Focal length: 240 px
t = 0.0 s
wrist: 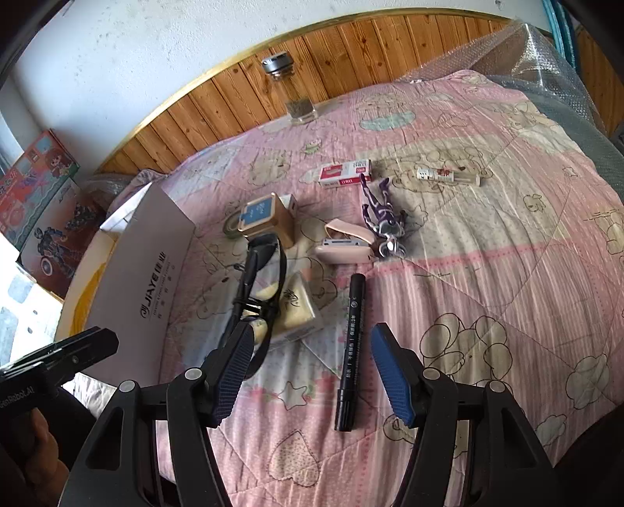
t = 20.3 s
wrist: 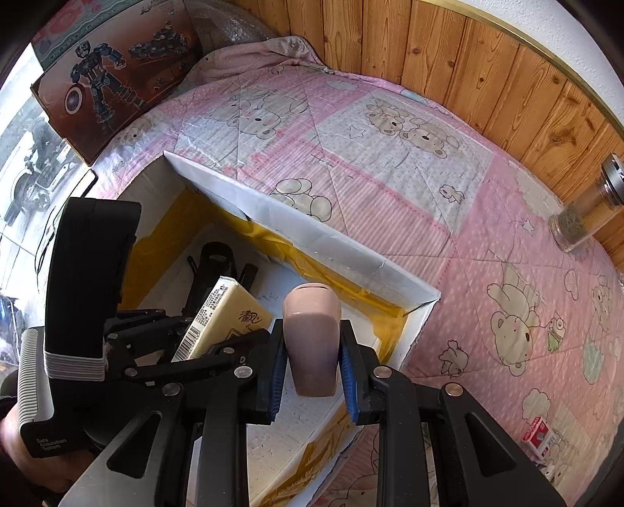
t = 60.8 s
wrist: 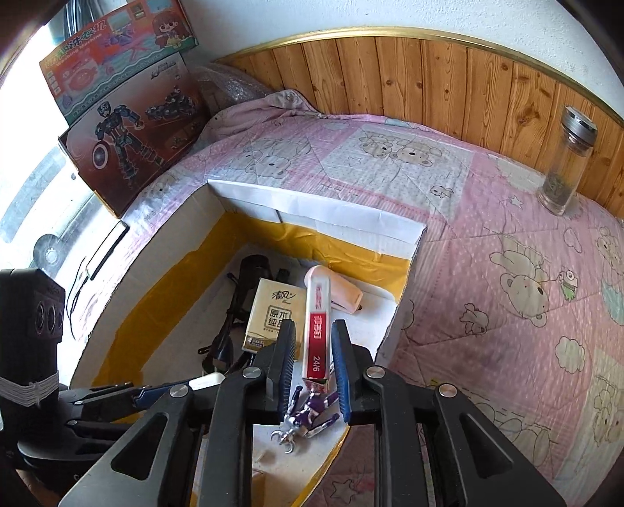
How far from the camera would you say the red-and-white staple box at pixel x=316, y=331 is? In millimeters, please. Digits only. 130
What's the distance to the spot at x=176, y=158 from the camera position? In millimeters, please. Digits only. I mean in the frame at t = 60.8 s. 606
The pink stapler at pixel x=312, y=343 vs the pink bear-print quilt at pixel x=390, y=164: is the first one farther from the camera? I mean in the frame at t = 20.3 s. No.
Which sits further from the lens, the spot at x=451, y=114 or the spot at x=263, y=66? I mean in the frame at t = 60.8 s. spot at x=263, y=66
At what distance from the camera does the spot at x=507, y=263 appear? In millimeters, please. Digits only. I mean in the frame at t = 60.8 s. 228
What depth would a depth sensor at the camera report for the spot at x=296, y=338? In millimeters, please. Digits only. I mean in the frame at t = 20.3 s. 97
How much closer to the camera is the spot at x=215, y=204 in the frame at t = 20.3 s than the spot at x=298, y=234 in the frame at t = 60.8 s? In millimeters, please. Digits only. 46
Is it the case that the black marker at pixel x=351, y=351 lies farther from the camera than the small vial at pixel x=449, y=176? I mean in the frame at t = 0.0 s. No.
